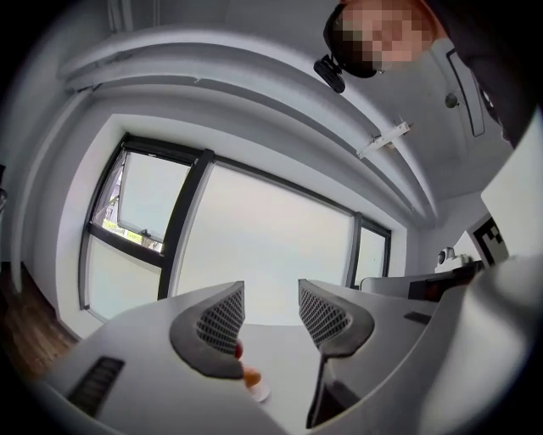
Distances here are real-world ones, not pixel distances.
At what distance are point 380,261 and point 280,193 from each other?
1.755 m

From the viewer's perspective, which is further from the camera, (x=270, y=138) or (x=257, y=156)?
(x=257, y=156)

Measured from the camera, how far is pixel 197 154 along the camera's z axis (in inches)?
33.15

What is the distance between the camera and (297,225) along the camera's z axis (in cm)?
112.9

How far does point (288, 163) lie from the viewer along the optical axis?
0.848 m

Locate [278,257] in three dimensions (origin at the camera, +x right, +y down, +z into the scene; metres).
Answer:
(0.060, 0.321, 1.032)

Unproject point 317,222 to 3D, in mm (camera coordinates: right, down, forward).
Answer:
(452, 30, 1211)

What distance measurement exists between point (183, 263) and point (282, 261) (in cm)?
75.9

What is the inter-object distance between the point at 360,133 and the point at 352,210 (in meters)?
0.875

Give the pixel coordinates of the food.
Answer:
(251,374)

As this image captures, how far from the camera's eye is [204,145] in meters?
0.804

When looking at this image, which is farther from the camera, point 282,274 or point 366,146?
point 282,274

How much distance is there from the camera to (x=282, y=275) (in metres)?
1.026

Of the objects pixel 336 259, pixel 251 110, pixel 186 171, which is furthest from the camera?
pixel 336 259

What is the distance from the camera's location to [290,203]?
1133 mm

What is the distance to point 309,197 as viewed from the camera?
118.1 centimetres

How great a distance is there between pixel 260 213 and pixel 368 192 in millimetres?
1044

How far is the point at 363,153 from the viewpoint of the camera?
0.764 metres
